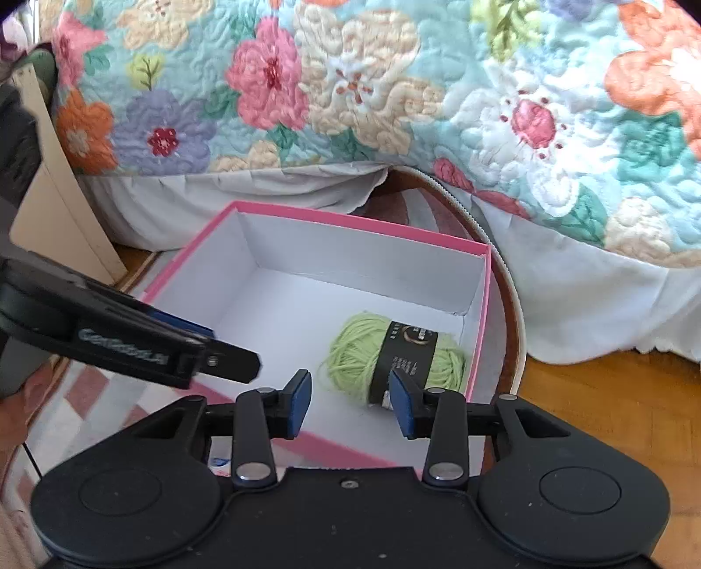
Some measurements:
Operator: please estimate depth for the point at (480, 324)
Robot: approximately 23.2 centimetres
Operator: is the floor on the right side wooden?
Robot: Yes, it looks like wood
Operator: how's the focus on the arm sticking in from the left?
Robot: It's a bit soft, and the lettering on it is hard to read.
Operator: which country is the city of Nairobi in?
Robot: Kenya
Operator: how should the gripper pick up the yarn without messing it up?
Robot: Gently, around the paper band
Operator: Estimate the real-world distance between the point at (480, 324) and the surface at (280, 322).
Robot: approximately 22.7 centimetres
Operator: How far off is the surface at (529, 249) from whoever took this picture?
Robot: approximately 26.8 centimetres
